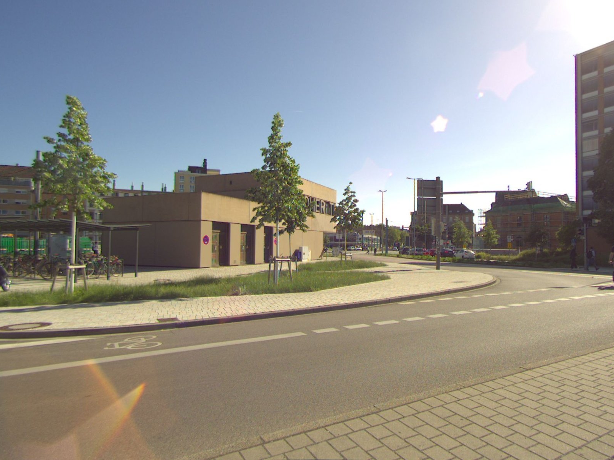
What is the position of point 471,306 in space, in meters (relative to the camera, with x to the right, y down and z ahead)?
(3.79, 1.70, 8.54)

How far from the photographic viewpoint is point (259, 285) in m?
12.2

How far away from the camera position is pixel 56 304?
9400mm

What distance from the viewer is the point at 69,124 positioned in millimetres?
11663

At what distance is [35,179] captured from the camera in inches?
458

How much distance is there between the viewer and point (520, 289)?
1201 cm

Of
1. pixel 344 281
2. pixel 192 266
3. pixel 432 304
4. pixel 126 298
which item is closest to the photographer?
pixel 432 304

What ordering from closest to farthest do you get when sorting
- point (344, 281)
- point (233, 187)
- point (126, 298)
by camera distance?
point (126, 298)
point (344, 281)
point (233, 187)

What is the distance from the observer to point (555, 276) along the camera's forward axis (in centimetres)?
1696

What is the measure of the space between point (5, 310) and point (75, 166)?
4.40 meters

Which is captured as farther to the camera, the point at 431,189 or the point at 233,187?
the point at 233,187

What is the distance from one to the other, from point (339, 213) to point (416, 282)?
45.3ft

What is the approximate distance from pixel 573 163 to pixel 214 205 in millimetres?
75804

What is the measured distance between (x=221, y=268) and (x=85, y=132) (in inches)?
443

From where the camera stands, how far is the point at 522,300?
938 cm

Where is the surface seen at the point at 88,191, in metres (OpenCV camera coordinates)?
(-6.30, -1.06, 11.16)

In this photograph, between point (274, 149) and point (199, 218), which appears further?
point (199, 218)

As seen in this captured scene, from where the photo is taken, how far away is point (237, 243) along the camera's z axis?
2680 centimetres

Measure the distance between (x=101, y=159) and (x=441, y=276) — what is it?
45.2 ft

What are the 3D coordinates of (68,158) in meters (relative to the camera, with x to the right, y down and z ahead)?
(-6.97, -2.02, 11.35)

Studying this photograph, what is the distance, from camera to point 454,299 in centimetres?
983

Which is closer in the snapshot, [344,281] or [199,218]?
[344,281]

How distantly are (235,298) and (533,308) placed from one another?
7.28 m
